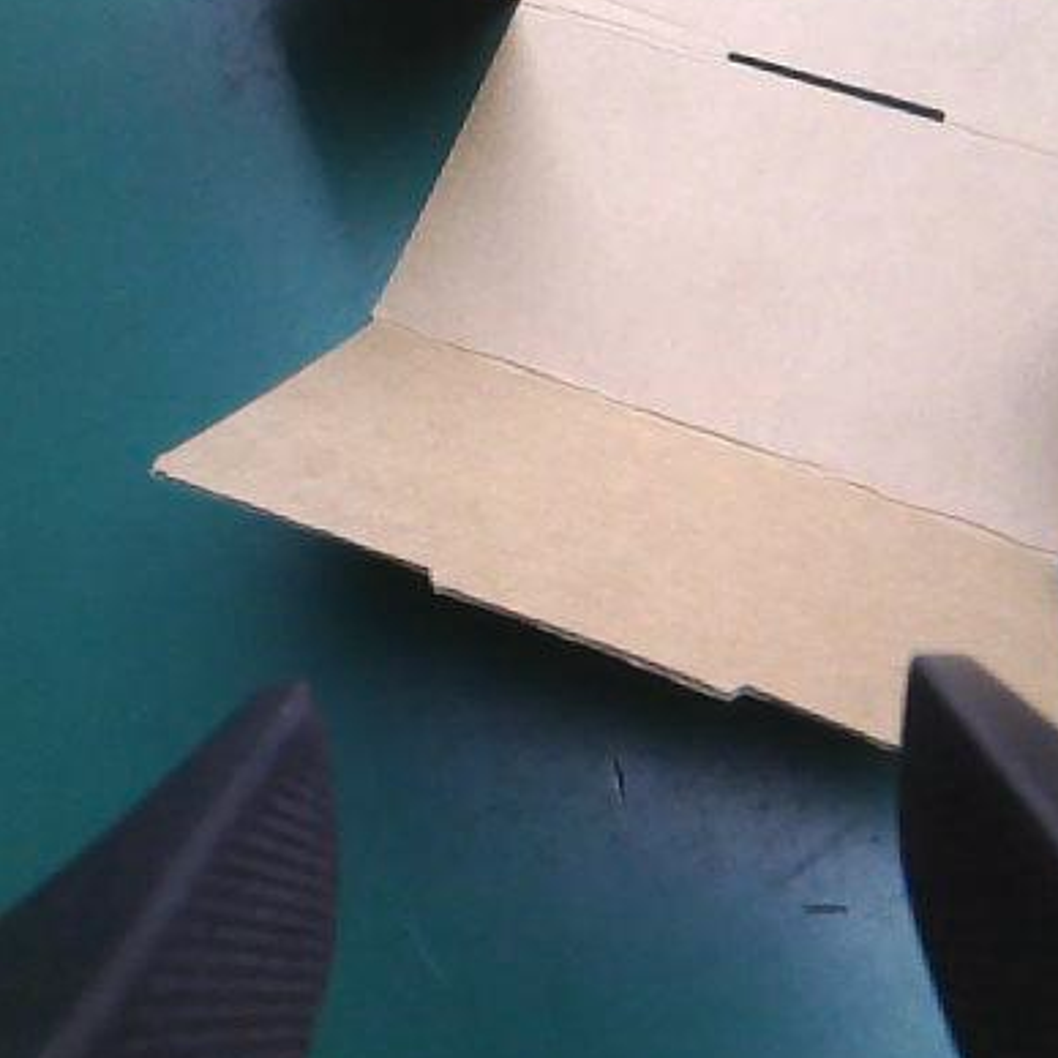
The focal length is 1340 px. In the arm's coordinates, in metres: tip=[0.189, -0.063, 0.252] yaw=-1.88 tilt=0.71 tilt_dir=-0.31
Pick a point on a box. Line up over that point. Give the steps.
Box: at (729, 380)
Where the gripper would land: (611, 852)
Gap right in the picture ≈ 0.032 m
Gap up in the picture ≈ 0.110 m
Picture right, in the arm's axes = (cos(yaw), sin(yaw)) = (cos(-1.88), sin(-1.88)) = (-0.304, -0.953)
Picture up, in the arm's axes = (-sin(yaw), cos(yaw)) = (0.953, -0.304)
Move = gap right × picture right + gap up × picture up = 0.032 × (-0.304, -0.953) + 0.110 × (0.953, -0.304) = (0.095, -0.064) m
Target = tip + move = (0.189, -0.063) + (0.095, -0.064) = (0.284, -0.127) m
Distance to move = √(0.095² + (-0.064)²) = 0.115 m
Already lined up (within 0.02 m)? 0.115 ≥ 0.02, so no
